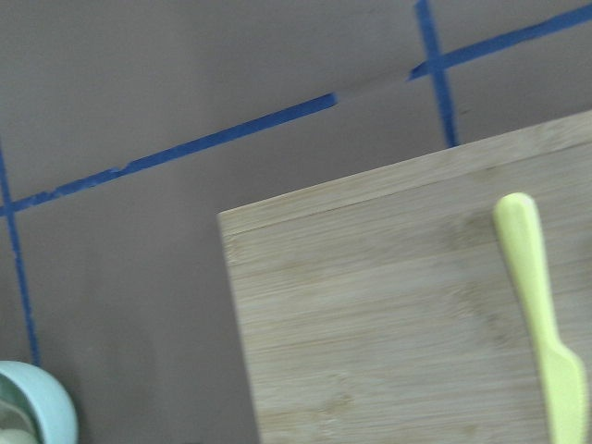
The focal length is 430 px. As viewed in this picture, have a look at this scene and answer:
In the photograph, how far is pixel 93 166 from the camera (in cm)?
38.3

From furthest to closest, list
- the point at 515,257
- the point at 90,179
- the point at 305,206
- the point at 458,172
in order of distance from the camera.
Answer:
the point at 90,179
the point at 305,206
the point at 458,172
the point at 515,257

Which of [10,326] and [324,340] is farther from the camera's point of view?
[10,326]

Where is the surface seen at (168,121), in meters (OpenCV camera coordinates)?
(-0.111, -0.085, 0.369)

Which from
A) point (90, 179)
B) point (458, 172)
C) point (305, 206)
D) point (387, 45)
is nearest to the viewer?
point (458, 172)

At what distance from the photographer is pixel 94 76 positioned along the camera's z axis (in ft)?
1.268

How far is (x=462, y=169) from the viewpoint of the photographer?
0.872 feet

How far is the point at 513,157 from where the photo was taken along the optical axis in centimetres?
25.8

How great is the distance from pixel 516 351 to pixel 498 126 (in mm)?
159

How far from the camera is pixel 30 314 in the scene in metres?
0.388

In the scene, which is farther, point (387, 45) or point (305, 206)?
point (387, 45)

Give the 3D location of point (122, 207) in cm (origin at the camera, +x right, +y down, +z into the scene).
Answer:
(-15.3, -1.1, 37.4)

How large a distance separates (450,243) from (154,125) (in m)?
0.263

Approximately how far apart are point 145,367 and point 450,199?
27.8 centimetres

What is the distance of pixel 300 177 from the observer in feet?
1.122

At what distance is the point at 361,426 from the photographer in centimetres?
27.1

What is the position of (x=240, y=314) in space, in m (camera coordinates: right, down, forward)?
(-0.040, 0.066, 0.302)

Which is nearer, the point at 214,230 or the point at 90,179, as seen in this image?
the point at 214,230

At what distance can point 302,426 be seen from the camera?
284 mm

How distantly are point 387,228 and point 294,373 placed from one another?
11.4 cm

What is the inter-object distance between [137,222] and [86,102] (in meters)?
0.123

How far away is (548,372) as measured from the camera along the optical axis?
243 mm

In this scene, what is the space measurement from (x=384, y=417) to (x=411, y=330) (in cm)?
5.8
